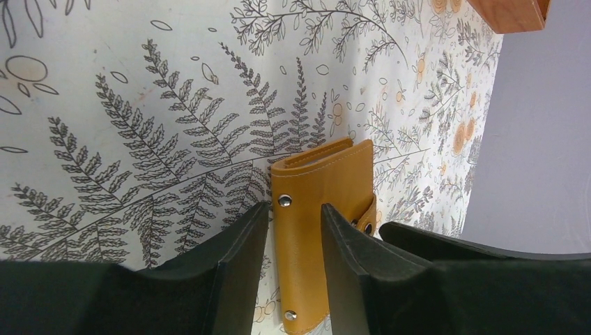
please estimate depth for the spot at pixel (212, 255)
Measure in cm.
8.2 cm
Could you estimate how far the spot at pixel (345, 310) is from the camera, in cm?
8.1 cm
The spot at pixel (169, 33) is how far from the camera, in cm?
10.3 cm
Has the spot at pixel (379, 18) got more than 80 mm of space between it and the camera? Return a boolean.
true
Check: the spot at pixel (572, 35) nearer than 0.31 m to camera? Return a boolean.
false
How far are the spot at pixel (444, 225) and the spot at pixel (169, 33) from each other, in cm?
39.6 cm
